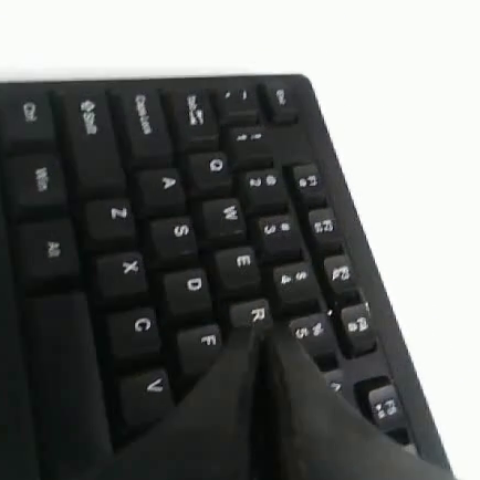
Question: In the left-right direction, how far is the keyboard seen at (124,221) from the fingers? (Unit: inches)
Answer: Left 1.7 in.

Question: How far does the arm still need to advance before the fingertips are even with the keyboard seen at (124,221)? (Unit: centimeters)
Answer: 7.1 cm.

